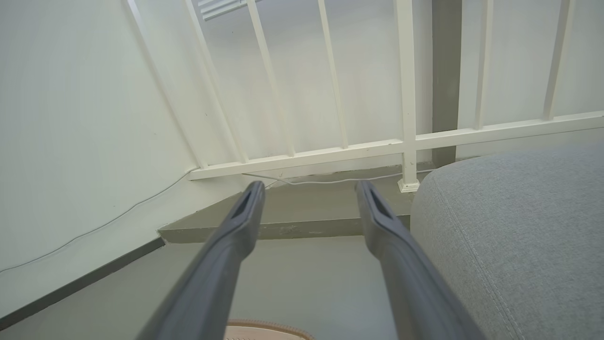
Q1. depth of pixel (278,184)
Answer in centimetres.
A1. 105.3 cm.

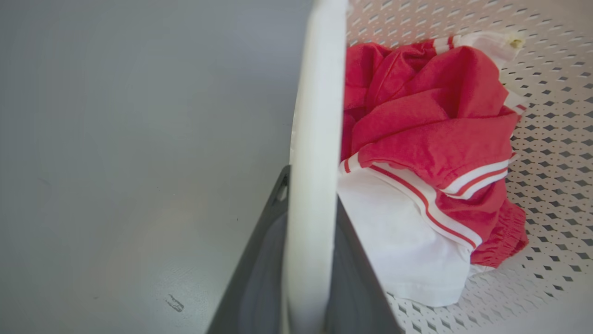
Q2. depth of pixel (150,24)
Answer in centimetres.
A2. 29.9 cm.

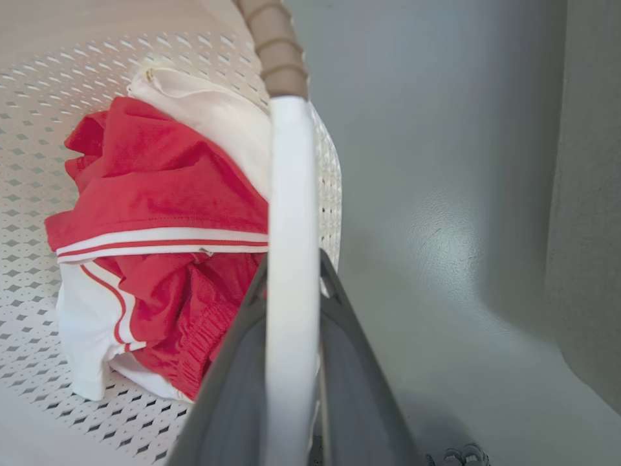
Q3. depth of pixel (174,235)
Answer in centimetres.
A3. 15.6 cm.

